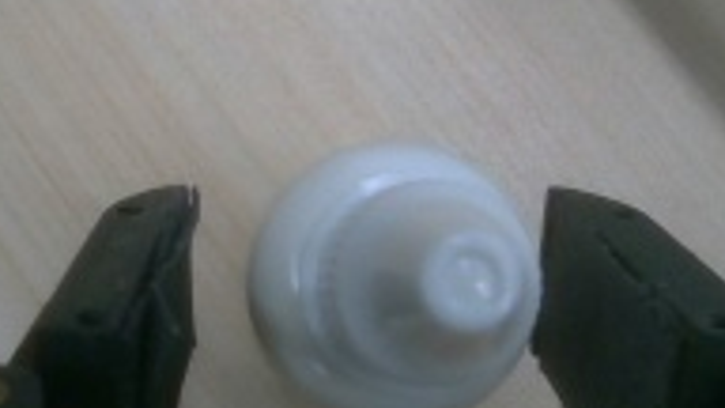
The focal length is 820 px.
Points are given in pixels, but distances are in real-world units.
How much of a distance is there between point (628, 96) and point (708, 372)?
80 mm

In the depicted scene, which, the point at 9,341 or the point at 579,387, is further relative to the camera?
the point at 9,341

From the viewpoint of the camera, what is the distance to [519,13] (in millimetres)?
143

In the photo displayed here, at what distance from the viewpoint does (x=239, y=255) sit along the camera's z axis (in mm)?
135

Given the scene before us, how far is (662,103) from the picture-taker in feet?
0.472

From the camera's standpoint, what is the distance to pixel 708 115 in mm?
145

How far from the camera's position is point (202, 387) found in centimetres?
13.3

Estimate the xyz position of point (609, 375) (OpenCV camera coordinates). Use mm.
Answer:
(24, 17, 85)

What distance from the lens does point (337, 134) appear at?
0.452ft

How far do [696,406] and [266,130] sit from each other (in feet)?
0.273

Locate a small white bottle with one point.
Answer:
(394, 285)

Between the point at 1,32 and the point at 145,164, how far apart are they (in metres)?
0.033

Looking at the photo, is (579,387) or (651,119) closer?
(579,387)

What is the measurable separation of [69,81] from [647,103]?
98 millimetres

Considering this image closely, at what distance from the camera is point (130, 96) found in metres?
0.135

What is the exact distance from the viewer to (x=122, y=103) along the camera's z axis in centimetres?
13.5

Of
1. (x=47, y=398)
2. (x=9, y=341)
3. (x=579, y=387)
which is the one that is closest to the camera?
(x=47, y=398)

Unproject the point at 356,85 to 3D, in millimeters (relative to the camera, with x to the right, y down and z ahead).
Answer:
(-1, -20, 139)
